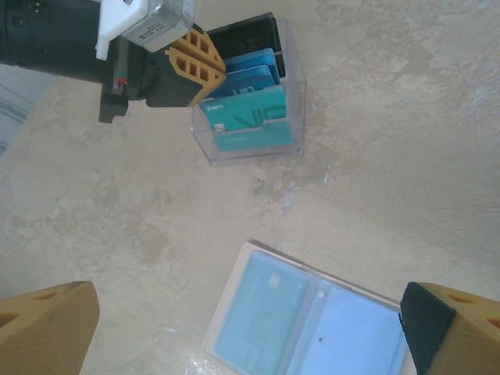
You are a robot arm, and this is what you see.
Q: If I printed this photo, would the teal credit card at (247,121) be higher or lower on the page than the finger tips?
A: Higher
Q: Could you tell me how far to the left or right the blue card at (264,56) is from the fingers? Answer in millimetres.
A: Right by 11 millimetres
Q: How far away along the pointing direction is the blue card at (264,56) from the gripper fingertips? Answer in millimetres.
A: Roughly 238 millimetres
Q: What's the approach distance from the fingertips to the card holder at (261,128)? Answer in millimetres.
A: Roughly 213 millimetres
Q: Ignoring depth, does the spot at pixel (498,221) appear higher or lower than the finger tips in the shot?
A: Higher
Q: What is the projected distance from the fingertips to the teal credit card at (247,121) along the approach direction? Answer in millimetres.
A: Roughly 232 millimetres
